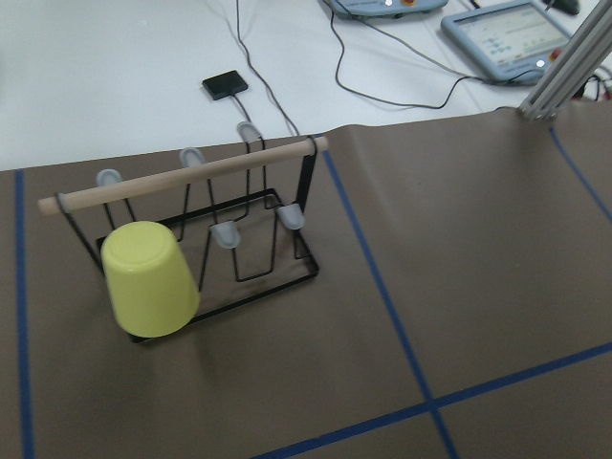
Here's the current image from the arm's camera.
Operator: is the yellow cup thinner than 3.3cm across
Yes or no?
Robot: no
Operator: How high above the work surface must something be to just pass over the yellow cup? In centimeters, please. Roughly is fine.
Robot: 17cm
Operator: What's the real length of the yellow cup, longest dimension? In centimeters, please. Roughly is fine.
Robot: 10cm
